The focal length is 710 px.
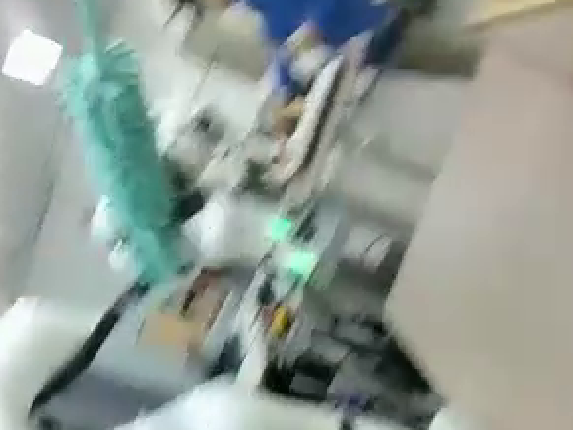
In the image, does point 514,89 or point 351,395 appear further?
point 351,395

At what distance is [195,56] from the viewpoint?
6144 mm

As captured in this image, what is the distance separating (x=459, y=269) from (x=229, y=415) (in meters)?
0.353

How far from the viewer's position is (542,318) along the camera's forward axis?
0.661 metres

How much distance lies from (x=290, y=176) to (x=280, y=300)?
45.3cm

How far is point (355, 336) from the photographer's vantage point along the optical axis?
8.652ft

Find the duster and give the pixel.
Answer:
(125, 152)

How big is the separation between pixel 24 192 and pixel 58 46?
3.844 feet

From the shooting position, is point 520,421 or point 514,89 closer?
point 520,421

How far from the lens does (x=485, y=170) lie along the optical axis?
938 millimetres

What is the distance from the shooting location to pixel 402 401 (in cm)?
252.5

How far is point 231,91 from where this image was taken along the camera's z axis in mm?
6268

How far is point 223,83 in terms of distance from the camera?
625.7cm

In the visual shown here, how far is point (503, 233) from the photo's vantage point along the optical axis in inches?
32.29

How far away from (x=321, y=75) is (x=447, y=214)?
1.637 meters

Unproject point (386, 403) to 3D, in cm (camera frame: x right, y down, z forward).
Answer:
(38.1, 68.8, 254.8)

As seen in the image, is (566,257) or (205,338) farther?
(205,338)

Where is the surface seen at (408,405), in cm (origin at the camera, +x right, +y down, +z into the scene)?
(46.1, 69.2, 253.5)
